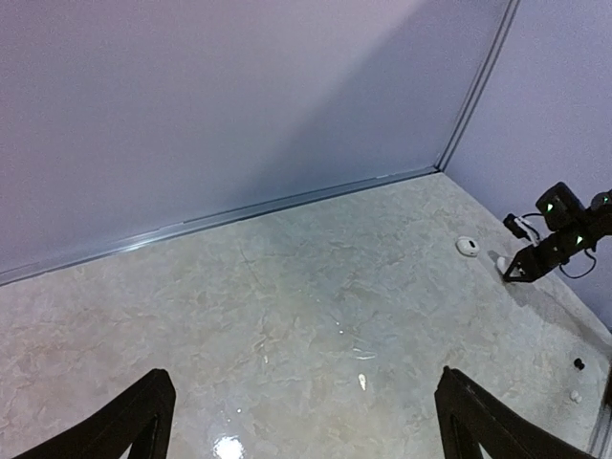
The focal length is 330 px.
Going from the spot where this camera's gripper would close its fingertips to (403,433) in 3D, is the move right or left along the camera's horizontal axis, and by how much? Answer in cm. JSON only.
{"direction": "right", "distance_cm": 12.2}

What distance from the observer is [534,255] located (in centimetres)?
50.9

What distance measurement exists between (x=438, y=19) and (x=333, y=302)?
0.588 m

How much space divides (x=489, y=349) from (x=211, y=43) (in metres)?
0.616

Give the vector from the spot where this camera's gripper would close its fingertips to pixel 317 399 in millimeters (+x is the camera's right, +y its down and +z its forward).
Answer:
(17, 155, 258)

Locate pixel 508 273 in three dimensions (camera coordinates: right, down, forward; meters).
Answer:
(0.421, 0.101, 0.575)

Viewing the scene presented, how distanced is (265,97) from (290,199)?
0.225 metres

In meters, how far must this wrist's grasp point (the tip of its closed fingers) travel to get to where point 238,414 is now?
0.284

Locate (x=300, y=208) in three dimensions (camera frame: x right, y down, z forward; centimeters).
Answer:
(-0.5, -3.0, 61.4)

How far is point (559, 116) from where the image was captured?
621 mm

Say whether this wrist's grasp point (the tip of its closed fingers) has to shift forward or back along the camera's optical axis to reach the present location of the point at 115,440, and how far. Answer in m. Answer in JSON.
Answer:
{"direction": "back", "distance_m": 0.034}

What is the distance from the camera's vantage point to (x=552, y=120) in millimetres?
642

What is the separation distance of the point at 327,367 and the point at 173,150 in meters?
0.362

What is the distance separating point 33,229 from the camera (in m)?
0.356

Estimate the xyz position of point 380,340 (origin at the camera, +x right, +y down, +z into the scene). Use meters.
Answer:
(0.109, 0.164, 0.433)

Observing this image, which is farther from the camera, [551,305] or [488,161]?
[488,161]

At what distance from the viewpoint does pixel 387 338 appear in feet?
1.441

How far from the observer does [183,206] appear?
508 millimetres

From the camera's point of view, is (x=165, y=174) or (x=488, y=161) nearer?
(x=165, y=174)

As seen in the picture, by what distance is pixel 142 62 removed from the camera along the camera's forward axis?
0.322 metres

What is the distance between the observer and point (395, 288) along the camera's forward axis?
0.516 metres

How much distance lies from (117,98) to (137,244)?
0.739 feet

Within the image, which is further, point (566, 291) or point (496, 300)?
point (566, 291)

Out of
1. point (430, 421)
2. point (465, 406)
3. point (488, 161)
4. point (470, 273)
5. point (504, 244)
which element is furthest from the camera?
point (488, 161)

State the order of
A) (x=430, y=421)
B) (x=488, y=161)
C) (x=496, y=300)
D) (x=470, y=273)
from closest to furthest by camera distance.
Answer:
(x=430, y=421) < (x=496, y=300) < (x=470, y=273) < (x=488, y=161)

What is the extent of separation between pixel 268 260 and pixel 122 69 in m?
0.341

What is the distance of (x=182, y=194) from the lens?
492 mm
